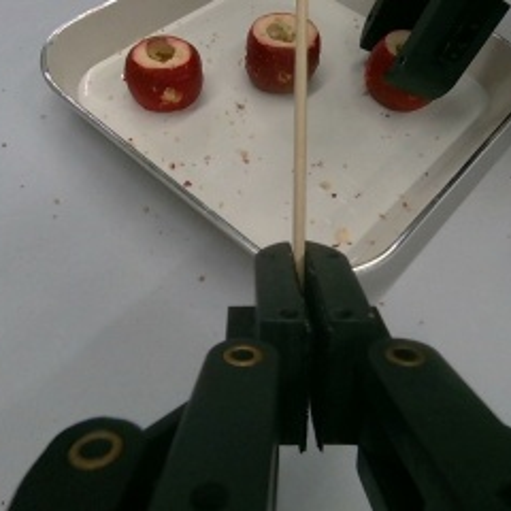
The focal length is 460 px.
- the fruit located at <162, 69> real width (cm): 2.7
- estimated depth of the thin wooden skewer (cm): 9.5
